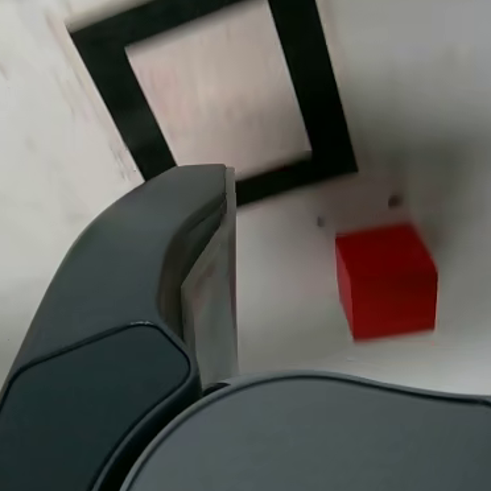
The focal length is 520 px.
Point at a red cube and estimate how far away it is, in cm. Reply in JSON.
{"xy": [386, 267], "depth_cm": 24.3}
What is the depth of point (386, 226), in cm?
26.6
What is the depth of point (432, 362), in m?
0.32
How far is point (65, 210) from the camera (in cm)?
25.5
